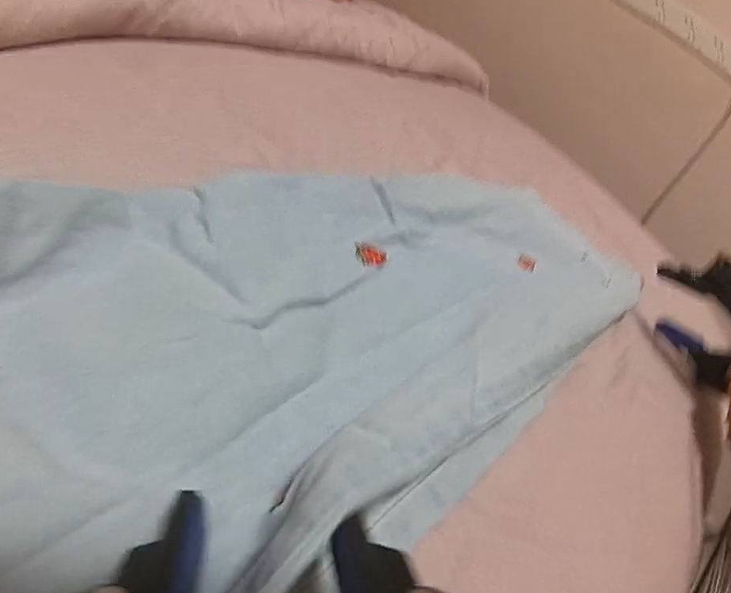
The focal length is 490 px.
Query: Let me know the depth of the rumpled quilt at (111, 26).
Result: About 40.8 centimeters
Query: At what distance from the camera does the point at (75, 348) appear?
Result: About 14.2 centimeters
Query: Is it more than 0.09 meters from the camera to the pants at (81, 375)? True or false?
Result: True
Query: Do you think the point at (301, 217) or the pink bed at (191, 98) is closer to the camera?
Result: The point at (301, 217)
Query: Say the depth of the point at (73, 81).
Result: About 32.2 centimeters
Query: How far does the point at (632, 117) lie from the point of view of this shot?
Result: About 101.0 centimeters
